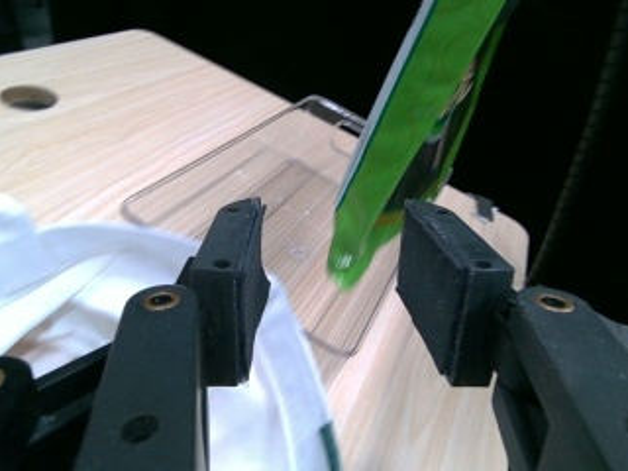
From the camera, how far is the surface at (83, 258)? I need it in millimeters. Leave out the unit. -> 197
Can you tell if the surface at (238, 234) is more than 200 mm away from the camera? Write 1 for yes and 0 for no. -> 0
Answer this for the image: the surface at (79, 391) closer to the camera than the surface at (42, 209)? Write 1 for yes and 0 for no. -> 1
